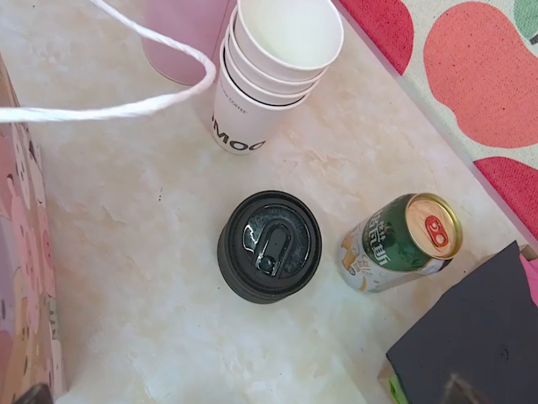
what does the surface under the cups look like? pale, marbled stone look
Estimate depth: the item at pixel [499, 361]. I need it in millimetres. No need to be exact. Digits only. 372
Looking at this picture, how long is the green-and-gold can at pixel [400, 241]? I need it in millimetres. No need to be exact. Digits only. 114
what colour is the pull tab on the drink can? the pull tab is red.
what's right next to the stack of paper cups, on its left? a pink cylindrical object
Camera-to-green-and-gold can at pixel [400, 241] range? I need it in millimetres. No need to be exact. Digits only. 326
